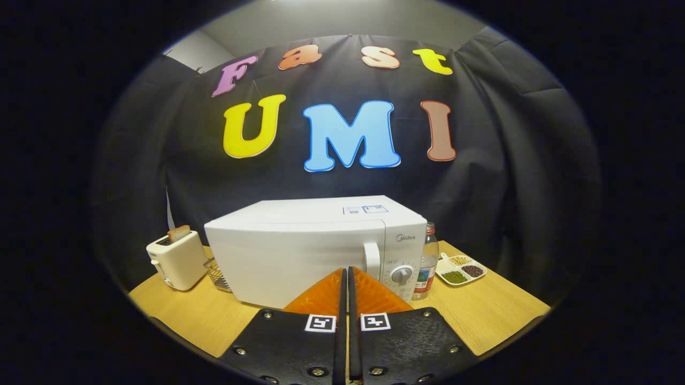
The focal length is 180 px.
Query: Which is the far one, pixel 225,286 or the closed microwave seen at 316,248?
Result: Pixel 225,286
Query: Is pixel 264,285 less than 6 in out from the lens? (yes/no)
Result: No
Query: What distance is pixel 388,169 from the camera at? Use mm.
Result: 598 mm
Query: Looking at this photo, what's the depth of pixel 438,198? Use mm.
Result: 618 mm
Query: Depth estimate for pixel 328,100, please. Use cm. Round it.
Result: 57 cm
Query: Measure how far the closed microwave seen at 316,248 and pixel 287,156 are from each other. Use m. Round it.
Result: 0.47 m
